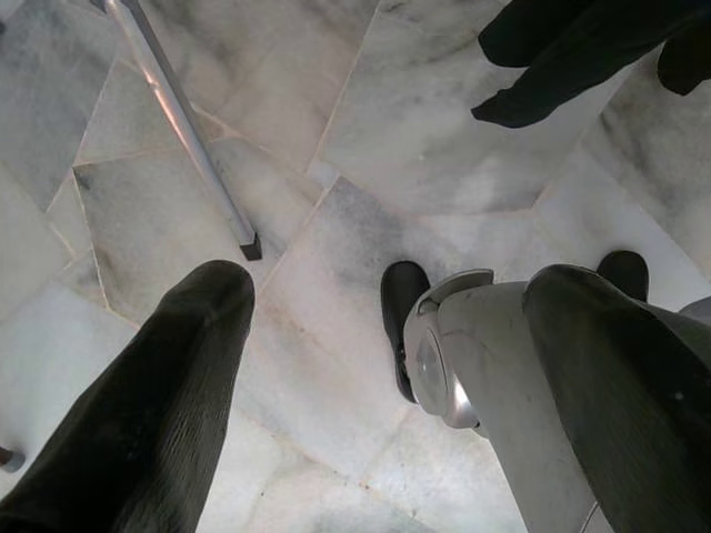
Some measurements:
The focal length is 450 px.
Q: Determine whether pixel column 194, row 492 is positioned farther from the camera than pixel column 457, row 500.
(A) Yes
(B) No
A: B
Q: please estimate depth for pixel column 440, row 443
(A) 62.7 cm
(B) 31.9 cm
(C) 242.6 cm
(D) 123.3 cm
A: A
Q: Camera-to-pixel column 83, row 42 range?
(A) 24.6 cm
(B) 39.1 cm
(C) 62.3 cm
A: C
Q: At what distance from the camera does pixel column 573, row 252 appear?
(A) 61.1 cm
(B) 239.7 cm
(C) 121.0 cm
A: A
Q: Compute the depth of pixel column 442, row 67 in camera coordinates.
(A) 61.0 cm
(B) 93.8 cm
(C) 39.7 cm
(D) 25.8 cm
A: A
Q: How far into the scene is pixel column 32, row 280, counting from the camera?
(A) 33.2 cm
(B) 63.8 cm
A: B
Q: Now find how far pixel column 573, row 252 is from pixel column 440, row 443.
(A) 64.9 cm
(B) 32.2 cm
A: B
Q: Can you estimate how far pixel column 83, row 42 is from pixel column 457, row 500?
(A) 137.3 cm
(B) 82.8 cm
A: B
